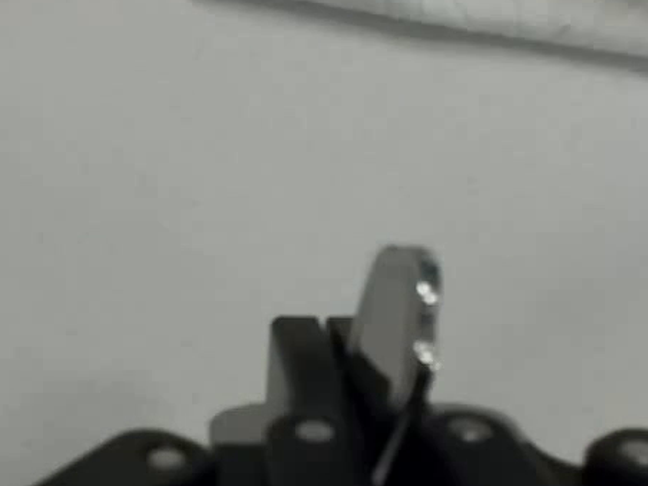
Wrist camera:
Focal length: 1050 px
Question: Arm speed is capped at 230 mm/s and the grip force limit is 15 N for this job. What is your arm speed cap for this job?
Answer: My arm speed is capped at 230 mm/s.

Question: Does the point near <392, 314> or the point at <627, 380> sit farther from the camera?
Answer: The point at <627, 380>.

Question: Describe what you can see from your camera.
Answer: Black gripper parts with round silvery fasteners fill the bottom of the view, and a flat, shiny piece with a rounded top stands up at the jaws. Behind them is a mostly bare, pale grey surface. A whitish, band-like shape runs along the upper right edge.

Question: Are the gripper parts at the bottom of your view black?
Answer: Yes, they are black.

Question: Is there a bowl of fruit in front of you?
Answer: No, there isn't.

